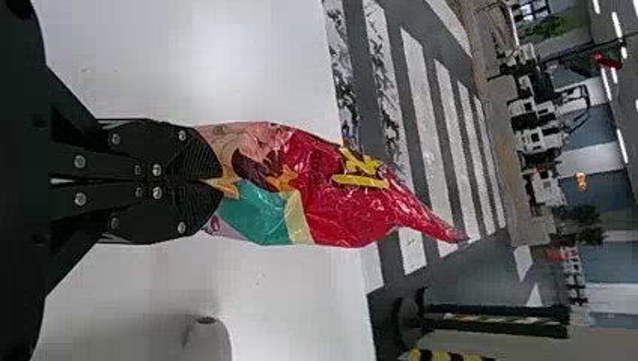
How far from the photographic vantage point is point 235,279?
1.179ft

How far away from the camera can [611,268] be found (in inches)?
430.64

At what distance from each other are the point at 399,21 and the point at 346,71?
56.63 inches

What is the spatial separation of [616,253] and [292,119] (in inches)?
572.92

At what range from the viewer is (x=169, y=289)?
0.991ft

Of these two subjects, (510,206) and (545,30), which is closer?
(510,206)

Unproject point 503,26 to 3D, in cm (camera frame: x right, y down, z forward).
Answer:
(472.2, -403.5, 854.1)

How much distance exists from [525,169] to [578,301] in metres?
6.823

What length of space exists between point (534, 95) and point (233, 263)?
9984 millimetres

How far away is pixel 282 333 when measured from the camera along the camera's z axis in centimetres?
39.5

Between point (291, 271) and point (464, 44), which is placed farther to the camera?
point (464, 44)

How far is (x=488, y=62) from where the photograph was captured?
20.639ft

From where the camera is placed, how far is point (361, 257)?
1.913 meters

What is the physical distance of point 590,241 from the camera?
1120.4 cm

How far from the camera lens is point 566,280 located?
11115 mm

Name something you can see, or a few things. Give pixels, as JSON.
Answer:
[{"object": "red snack bag", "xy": [331, 196]}]

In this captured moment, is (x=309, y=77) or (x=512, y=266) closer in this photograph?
(x=309, y=77)

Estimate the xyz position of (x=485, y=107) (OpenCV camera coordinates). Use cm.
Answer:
(294.9, -131.2, 595.4)
